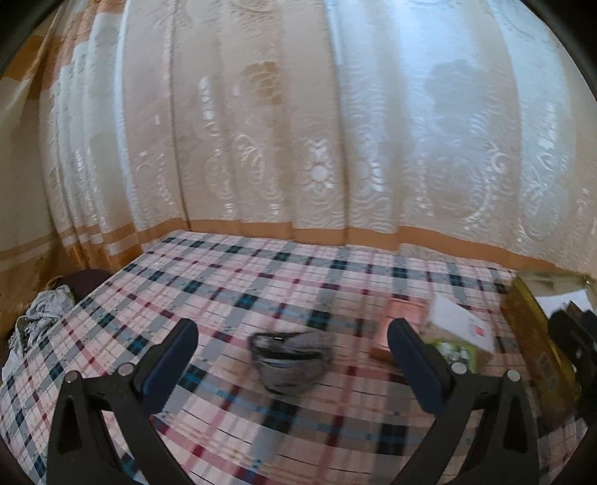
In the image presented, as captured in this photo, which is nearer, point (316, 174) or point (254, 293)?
point (254, 293)

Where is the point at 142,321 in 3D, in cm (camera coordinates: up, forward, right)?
(-7.7, 22.0, -17.7)

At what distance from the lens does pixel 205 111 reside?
0.298 meters

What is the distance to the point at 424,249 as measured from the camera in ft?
1.053

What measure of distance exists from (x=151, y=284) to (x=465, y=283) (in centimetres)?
44.1

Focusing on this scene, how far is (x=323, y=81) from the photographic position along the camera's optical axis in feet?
0.738

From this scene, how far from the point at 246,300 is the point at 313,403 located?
140mm

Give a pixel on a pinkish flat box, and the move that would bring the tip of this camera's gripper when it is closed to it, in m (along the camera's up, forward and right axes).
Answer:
(409,309), offset (-0.019, 0.070, 0.117)

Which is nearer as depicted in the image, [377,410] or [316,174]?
[377,410]

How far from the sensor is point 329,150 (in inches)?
10.93

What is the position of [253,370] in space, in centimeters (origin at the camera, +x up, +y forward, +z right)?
(-9.6, 17.3, -3.2)

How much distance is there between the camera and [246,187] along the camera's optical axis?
0.355 meters

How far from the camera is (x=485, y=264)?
0.270 meters

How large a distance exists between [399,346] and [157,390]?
10.1 cm

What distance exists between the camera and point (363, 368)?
16.6 centimetres

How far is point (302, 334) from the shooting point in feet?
0.563

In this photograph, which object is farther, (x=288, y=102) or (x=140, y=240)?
(x=140, y=240)

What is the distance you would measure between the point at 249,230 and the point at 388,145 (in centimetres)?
26.4
